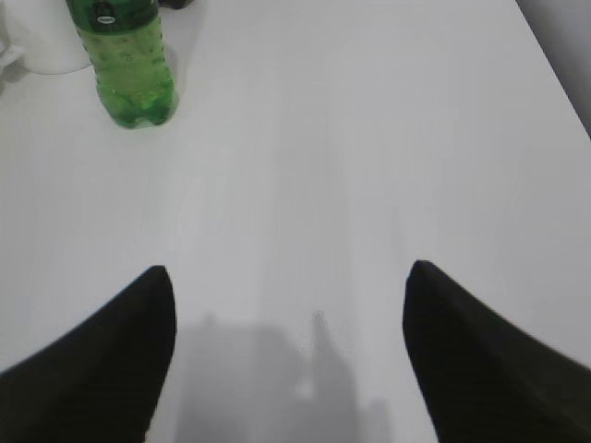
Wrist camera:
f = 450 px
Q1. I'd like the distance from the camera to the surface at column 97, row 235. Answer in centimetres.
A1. 27.9

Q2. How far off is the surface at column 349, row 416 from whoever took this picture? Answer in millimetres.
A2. 231

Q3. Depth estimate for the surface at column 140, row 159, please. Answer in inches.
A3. 12.4

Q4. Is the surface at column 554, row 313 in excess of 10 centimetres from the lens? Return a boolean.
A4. true

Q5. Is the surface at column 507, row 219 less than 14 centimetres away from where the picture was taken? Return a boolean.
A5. false

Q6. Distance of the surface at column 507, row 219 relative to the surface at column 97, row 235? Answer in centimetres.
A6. 26.5

